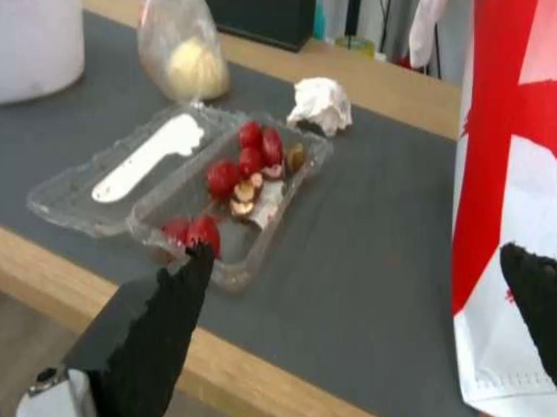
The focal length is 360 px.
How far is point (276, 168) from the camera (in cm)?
35.8
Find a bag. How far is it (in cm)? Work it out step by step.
Pixel: (181, 54)
Endpoints: (139, 58), (218, 35)
Size in pixels = √((218 - 139)² + (58 - 35)²) = 82 px
Real size ≈ 9.7 cm
Depth = focal length × real size / size in pixels = 360 × 9.7 / 82 = 42.6 cm
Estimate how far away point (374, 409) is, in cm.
23.0
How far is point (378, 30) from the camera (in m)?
1.747
